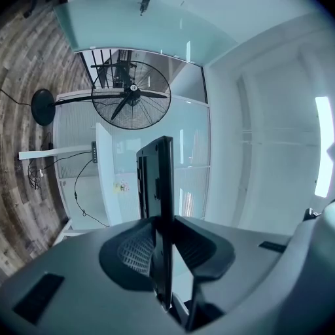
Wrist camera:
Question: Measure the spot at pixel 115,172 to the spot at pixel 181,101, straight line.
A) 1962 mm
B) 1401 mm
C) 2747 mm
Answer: B

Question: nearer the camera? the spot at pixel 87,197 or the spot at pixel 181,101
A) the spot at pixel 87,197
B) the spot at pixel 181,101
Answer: A

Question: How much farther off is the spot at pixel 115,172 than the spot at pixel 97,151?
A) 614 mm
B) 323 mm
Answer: A

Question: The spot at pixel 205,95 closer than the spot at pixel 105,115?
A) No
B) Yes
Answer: A

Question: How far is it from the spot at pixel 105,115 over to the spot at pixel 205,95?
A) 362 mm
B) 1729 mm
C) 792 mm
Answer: B

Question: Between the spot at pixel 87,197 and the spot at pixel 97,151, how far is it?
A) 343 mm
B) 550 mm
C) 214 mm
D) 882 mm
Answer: D

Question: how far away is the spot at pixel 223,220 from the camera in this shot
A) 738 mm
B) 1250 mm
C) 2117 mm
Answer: C

